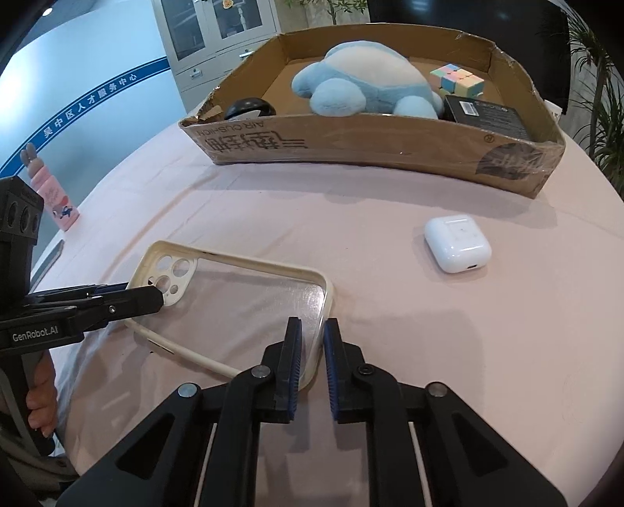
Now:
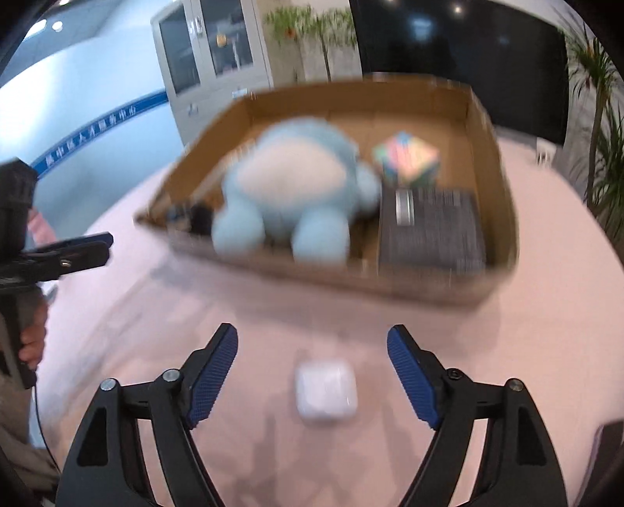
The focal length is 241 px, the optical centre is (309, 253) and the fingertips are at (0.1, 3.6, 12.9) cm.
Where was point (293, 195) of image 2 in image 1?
[388, 79]
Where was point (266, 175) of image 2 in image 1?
[361, 62]
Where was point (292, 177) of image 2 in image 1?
[384, 66]
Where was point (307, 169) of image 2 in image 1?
[394, 63]
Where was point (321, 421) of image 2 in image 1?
[461, 271]
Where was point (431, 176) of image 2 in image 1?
[477, 93]
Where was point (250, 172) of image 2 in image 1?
[341, 60]
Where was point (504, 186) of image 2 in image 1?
[538, 100]
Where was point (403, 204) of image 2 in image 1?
[466, 104]
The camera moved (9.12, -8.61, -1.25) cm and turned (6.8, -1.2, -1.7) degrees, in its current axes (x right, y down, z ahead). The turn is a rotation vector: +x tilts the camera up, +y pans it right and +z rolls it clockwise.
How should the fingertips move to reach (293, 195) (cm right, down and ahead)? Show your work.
Match in image 1: (388, 79)
Lens distortion: too large to triangulate
Estimated depth ≈ 19.0 cm
Right of the camera = (x - centre x) * depth / focal length = (293 - 309) * 19.0 / 241 = -1.3 cm
Down from the camera = (y - centre y) * depth / focal length = (195 - 253) * 19.0 / 241 = -4.6 cm
From the fingertips = (right, down, depth) - fingertips = (-1.3, -4.6, 19.0) - (0.1, 3.6, 12.9) = (-1.4, -8.2, 6.1) cm
Would closing now pinch that exact spot? no
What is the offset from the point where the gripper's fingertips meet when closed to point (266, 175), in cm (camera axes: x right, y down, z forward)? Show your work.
Match in image 1: (361, 62)
Lens distortion: too large to triangulate
Estimated depth ≈ 19.5 cm
Right of the camera ≈ -3.7 cm
Down from the camera ≈ -6.7 cm
From the fingertips = (right, down, depth) - fingertips = (-3.7, -6.7, 19.5) - (0.1, 3.6, 12.9) = (-3.8, -10.3, 6.6) cm
Would closing now pinch that exact spot? no
